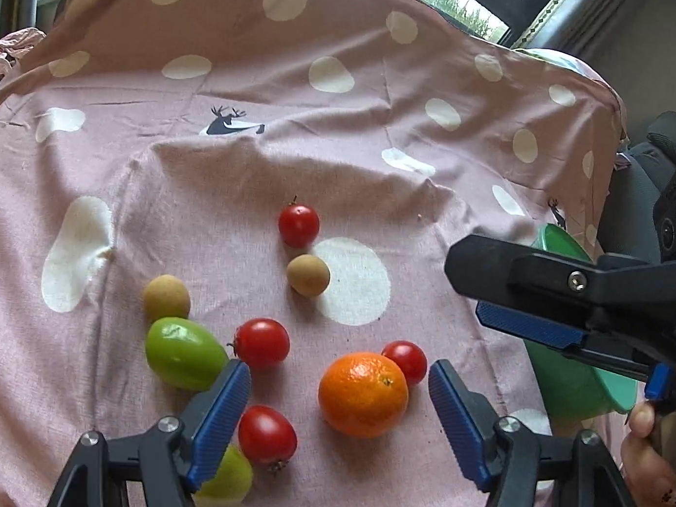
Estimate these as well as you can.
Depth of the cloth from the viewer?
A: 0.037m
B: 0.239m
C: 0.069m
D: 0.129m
B
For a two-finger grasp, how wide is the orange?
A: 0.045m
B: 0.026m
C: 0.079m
A
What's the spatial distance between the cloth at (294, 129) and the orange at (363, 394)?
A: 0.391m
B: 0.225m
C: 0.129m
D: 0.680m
B
